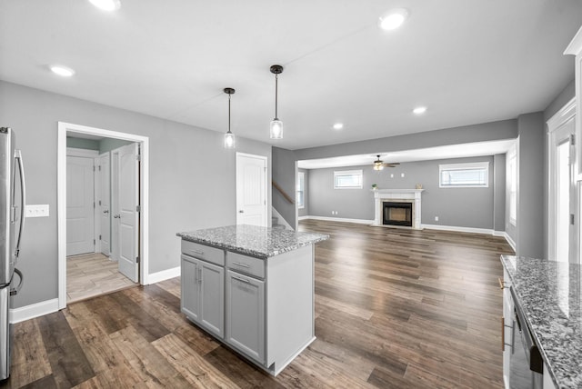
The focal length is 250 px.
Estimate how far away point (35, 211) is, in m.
2.662
